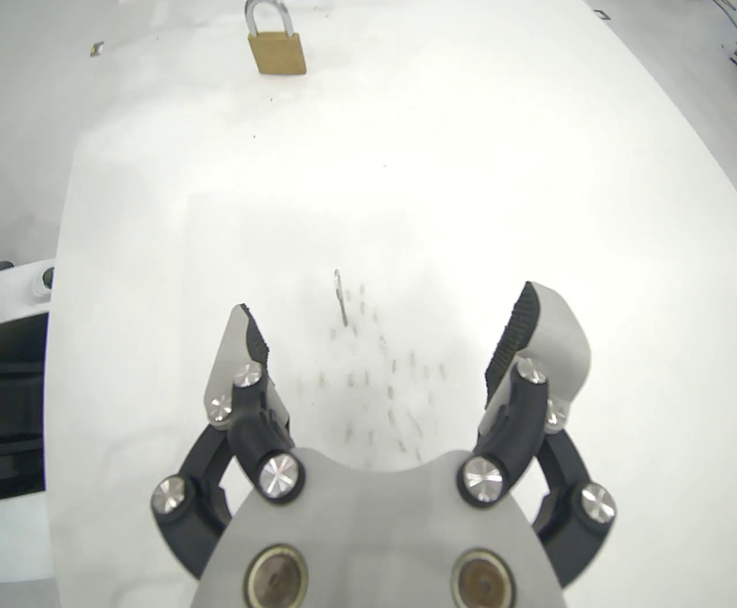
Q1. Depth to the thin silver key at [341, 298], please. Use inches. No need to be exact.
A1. Roughly 7 inches from the viewpoint.

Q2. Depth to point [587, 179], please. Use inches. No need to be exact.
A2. Roughly 9 inches from the viewpoint.

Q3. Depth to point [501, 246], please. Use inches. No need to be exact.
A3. Roughly 8 inches from the viewpoint.

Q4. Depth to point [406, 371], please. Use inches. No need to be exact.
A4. Roughly 6 inches from the viewpoint.

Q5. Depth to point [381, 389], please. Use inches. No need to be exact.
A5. Roughly 6 inches from the viewpoint.

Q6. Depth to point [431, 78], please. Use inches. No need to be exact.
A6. Roughly 10 inches from the viewpoint.

